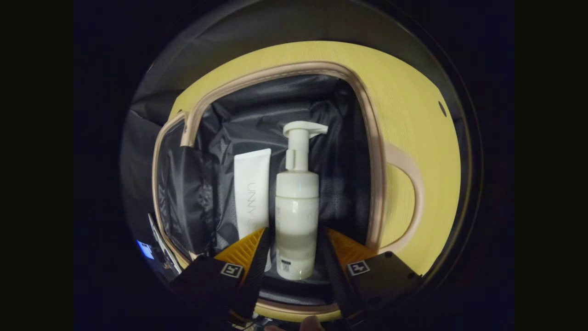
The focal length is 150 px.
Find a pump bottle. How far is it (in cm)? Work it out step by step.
Location: (296, 216)
Endpoints: (275, 198), (319, 202)
Size in the image = sqrt((319 - 275)^2 + (202 - 198)^2) = 44 px
Physical size: about 3.7 cm
Depth = focal length * physical size / size in the image = 150 * 3.7 / 44 = 12.6 cm
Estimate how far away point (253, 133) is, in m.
0.187
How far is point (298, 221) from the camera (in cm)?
11.9
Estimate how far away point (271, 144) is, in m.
0.179
